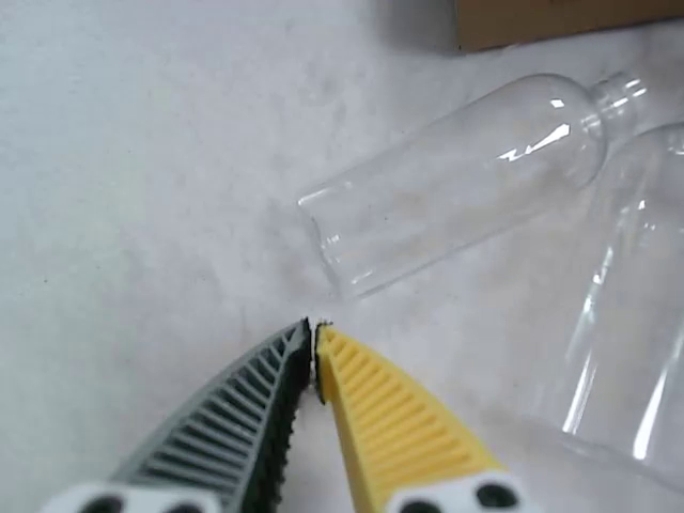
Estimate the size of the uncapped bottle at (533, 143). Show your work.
Physical size ≈ 13.6 cm
Edges: (320, 250), (671, 74)
Size in pixels = √((671 - 320)² + (250 - 74)²) = 393 px
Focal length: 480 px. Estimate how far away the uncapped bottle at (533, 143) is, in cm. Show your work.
Distance from the camera = focal length × physical size / size in pixels = 480 × 13.6 / 393 = 16.6 cm
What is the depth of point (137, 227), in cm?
21.0
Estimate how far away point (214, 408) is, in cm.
10.1
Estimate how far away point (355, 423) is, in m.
0.099
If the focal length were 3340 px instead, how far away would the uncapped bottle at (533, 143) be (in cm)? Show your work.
Distance from the camera = focal length × physical size / size in pixels = 3340 × 13.6 / 393 = 115.6 cm
